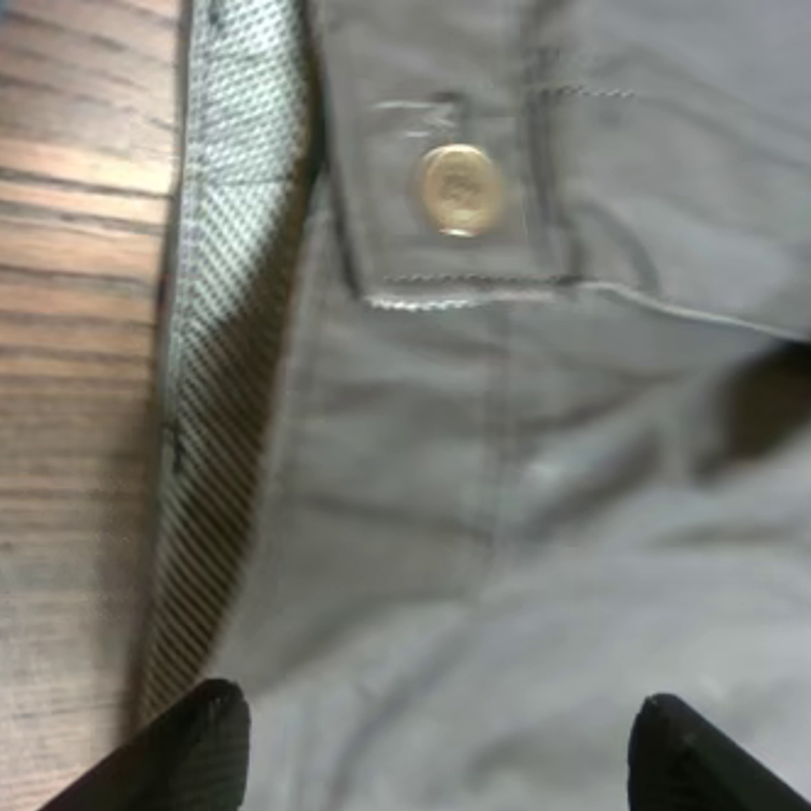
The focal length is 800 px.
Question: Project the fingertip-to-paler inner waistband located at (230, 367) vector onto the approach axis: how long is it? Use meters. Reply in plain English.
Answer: Roughly 0.064 metres.

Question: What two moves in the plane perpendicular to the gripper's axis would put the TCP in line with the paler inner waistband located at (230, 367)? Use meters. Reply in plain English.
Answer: 0.038 metres left and 0.021 metres up, roughly.

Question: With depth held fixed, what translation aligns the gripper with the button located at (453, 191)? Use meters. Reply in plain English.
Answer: Jog 0.002 metres right and 0.049 metres up.

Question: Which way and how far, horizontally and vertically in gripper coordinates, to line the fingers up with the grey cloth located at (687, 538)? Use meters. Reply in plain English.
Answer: You'd move 0.061 metres right and 0.037 metres down.

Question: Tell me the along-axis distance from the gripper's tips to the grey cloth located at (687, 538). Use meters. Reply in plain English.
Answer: Something like 0.098 metres.

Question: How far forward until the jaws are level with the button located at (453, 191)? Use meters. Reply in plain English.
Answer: Close to 0.083 metres.

